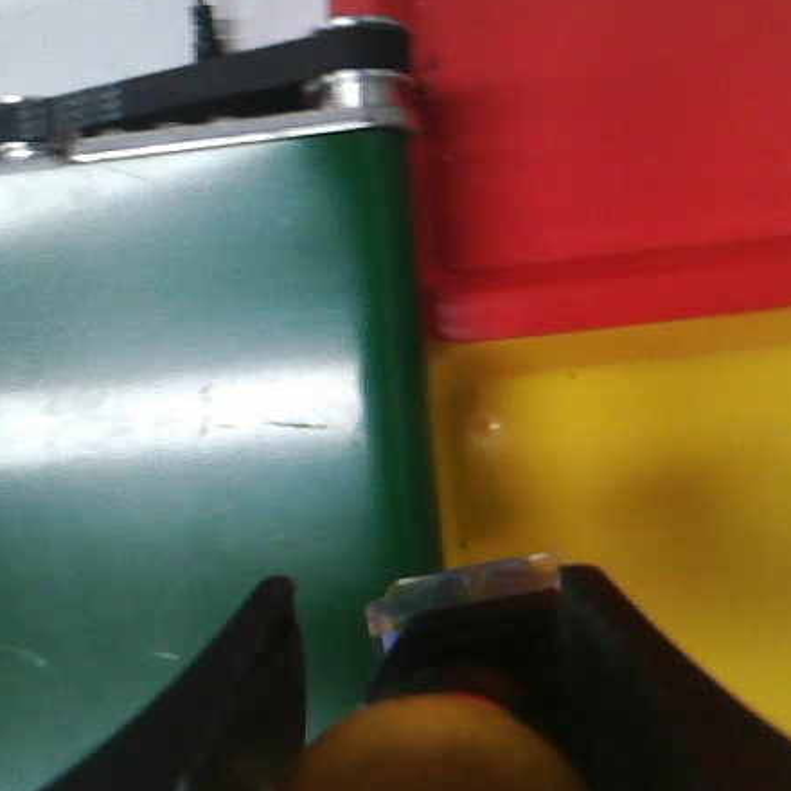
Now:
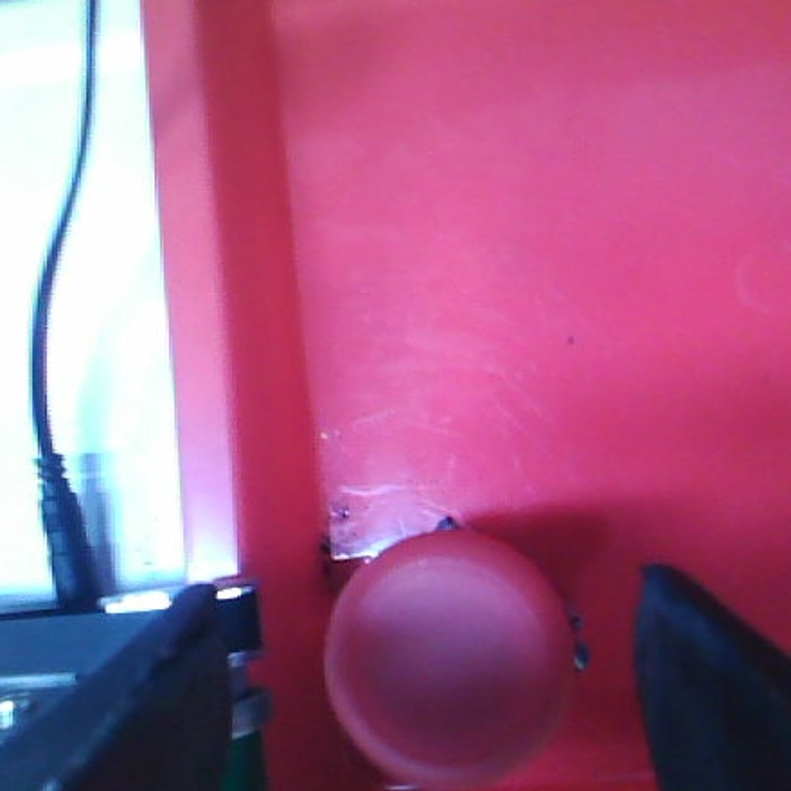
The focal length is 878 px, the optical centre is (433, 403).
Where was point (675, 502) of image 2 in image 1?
[686, 73]
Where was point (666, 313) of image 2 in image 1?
out of view
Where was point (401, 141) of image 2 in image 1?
out of view
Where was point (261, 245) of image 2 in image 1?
out of view
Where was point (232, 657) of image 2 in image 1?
on the gripper
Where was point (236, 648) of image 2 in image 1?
on the gripper
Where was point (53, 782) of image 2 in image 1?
on the gripper
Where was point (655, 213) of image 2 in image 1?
out of view
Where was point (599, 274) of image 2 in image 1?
out of view
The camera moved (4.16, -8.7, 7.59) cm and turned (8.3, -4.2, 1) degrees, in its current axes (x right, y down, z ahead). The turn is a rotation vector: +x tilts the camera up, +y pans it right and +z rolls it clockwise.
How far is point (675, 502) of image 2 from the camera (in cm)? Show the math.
Match in image 1: (686, 73)
Lens distortion: small
Corrected for the turn = (686, 73) rotated by (-8.3, 4.2, -1) degrees = (740, 201)
Shift in y = 201 - 502 = -301 px
Pixels from centre = 201 - 403 = -202 px
Depth = (focal length · move down - pixels from centre · move ahead) / shift = (878 · (-8.7) - (-202) · 7.59) / (-301) = (-7638.6 - (-1533.18)) / (-301) = -6105.42 / (-301) = 20.3 cm
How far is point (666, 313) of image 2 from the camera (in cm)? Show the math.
Match in image 1: out of view, so can't triangulate
Depth ≈ 21.1 cm
